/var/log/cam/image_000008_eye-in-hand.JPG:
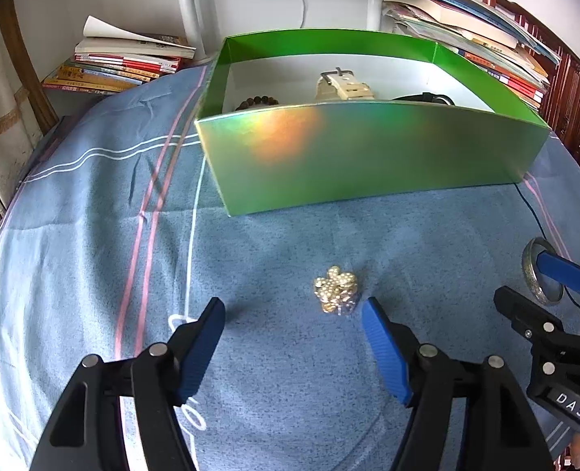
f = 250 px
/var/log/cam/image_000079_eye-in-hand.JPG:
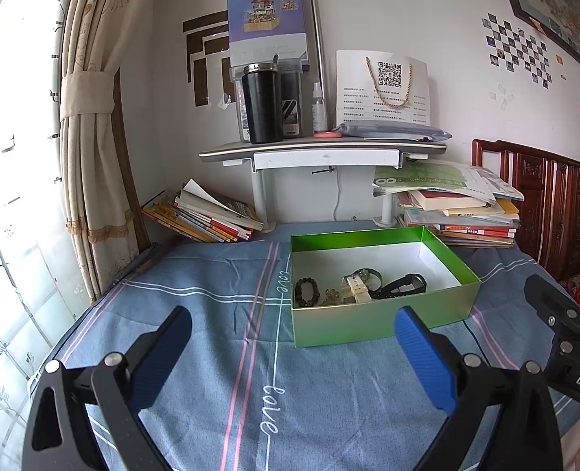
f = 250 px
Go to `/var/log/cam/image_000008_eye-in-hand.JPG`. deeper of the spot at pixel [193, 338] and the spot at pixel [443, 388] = the spot at pixel [193, 338]
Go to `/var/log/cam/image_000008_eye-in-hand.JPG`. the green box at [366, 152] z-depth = 13 cm
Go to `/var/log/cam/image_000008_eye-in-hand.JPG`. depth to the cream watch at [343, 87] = 14 cm
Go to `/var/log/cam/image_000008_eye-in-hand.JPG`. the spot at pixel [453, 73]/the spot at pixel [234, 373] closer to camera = the spot at pixel [234, 373]
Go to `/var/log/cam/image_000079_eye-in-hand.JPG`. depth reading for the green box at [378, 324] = 30 cm
